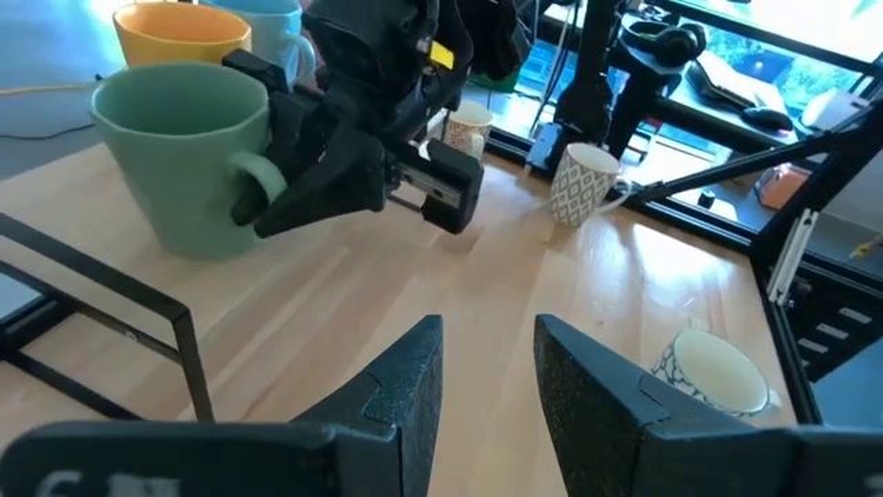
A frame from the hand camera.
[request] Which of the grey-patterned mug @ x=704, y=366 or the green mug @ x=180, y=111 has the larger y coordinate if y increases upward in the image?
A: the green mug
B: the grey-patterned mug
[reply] A
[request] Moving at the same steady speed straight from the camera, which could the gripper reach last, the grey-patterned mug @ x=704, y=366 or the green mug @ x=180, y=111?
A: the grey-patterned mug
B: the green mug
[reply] A
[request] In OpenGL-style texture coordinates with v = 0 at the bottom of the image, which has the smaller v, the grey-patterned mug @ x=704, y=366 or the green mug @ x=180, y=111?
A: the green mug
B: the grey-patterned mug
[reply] B
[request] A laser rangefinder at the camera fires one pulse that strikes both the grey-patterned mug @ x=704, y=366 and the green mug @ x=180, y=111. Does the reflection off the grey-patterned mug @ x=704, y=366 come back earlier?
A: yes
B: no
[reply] B
